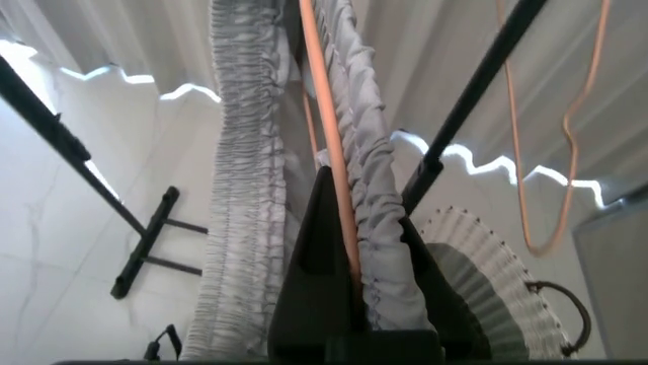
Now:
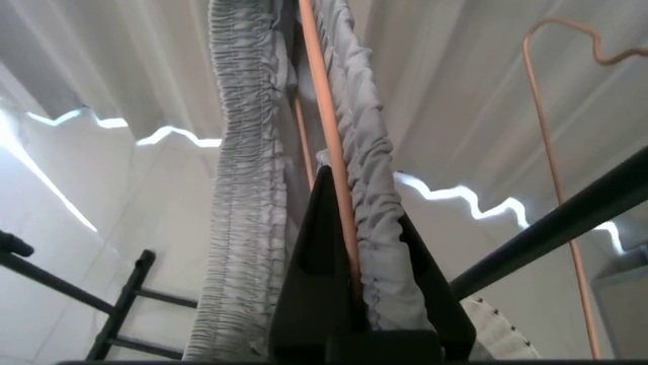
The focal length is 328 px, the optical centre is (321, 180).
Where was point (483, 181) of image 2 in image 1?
[476, 140]
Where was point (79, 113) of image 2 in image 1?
[107, 69]
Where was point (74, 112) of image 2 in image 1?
[103, 68]
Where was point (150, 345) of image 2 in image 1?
[176, 265]
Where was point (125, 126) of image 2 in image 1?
[150, 81]
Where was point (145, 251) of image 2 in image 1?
[170, 188]
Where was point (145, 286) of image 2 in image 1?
[170, 217]
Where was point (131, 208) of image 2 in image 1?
[157, 153]
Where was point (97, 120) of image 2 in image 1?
[124, 76]
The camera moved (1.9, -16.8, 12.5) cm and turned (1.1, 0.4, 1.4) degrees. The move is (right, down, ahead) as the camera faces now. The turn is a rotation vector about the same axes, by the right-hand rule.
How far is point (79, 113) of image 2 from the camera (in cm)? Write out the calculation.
Same point in image 1: (107, 69)
Lens distortion: small
Without the rotation = (107, 69) rotated by (-1.1, -0.4, -1.4) degrees = (102, 81)
Disparity in y = 81 - 113 = -32 px
Pixels from centre = 81 - 180 = -99 px
Depth = (focal length * move down - pixels from centre * move ahead) / disparity = (328 * (-16.8) - (-99) * 12.5) / (-32) = (-5510.4 - (-1237.5)) / (-32) = -4272.9 / (-32) = 133.5 cm
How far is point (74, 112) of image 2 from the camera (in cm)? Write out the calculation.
Same point in image 1: (103, 68)
Lens distortion: small
Without the rotation = (103, 68) rotated by (-1.1, -0.4, -1.4) degrees = (98, 80)
Disparity in y = 80 - 112 = -32 px
Pixels from centre = 80 - 180 = -100 px
Depth = (focal length * move down - pixels from centre * move ahead) / disparity = (328 * (-16.8) - (-100) * 12.5) / (-32) = (-5510.4 - (-1250)) / (-32) = -4260.4 / (-32) = 133.1 cm
